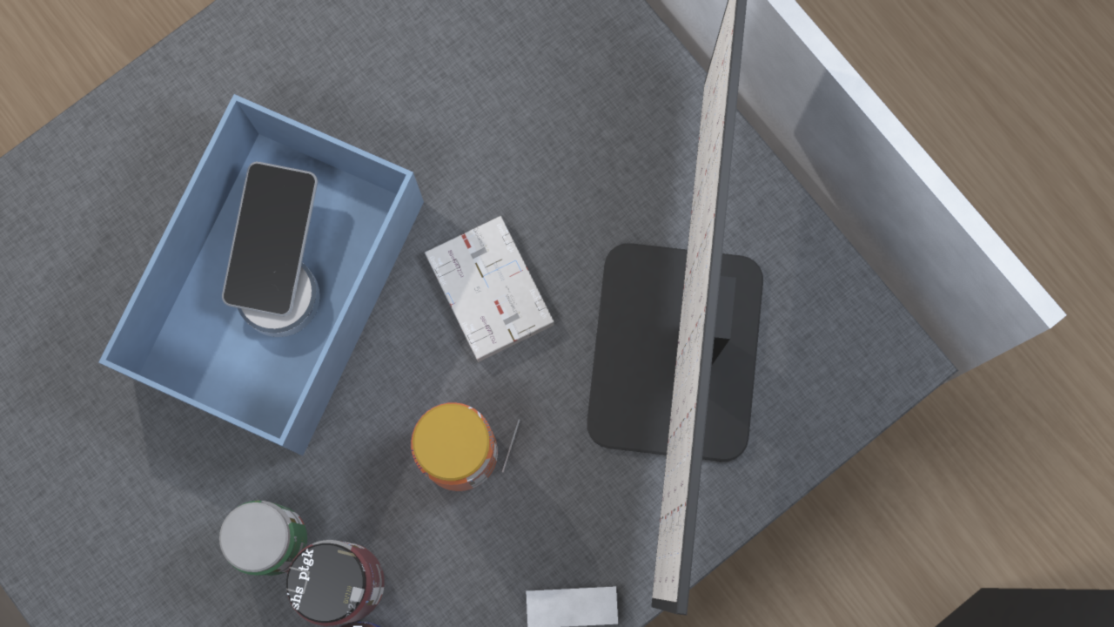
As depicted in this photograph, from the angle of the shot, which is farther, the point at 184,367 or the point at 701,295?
the point at 184,367

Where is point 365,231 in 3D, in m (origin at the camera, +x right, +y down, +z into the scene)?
(-0.205, -0.088, 1.633)

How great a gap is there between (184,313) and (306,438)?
0.193 m

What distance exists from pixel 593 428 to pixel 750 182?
318 millimetres

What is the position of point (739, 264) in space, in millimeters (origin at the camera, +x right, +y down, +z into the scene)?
(194, -52, 1618)

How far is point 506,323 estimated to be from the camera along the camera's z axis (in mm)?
1594

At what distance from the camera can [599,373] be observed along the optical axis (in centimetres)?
159.8

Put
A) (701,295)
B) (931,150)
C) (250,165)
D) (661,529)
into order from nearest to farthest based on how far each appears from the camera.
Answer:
(701,295), (661,529), (250,165), (931,150)

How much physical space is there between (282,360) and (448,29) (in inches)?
16.02

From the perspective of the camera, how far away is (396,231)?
1567mm

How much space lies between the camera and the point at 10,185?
1646 millimetres

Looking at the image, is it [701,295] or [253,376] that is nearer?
[701,295]

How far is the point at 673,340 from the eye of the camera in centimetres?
160.4

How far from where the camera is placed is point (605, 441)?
5.202ft

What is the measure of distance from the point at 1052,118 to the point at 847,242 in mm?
878

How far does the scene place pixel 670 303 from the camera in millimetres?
1611

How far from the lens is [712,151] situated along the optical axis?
4.311ft
